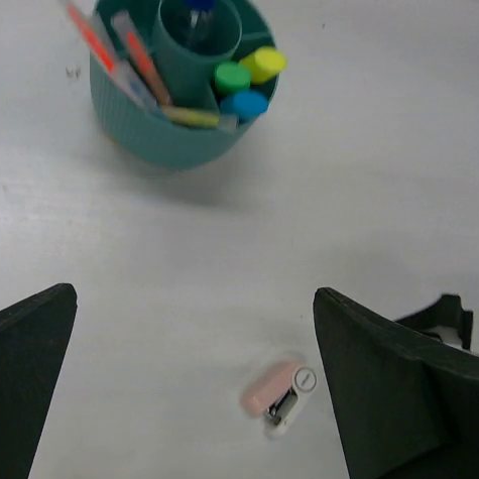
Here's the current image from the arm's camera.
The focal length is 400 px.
**Question:** Where is the tub near x=160, y=142 left-right relative to the gripper fingers, and how far in inches? No need to be exact.
**Answer:** 1 in left.

**Question:** How far should the hand move laterally to line up with the stapler near x=280, y=392 in inches? No need to be exact.
**Answer:** 3 in right.

**Question:** how far from the blue-capped bottle near x=195, y=15 are the gripper tips right now
(in inches) No need to be exact.
**Answer:** 9 in.

**Question:** How far must the jaws travel forward to reach the level of the tub near x=160, y=142 in inches? No need to be exact.
**Answer:** 7 in.

